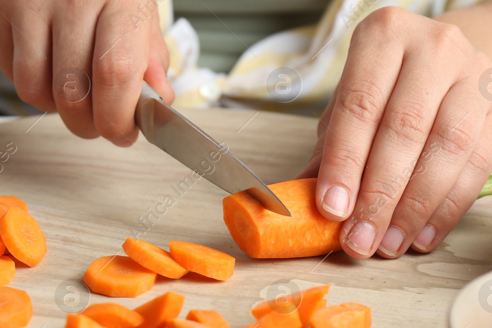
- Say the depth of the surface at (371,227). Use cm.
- Roughly 43.1 centimetres
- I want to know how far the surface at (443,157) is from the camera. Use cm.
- Roughly 43.3 centimetres
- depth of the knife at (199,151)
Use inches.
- Roughly 17.7 inches
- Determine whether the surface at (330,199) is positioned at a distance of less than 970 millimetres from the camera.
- Yep
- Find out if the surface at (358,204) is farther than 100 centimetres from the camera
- Nope
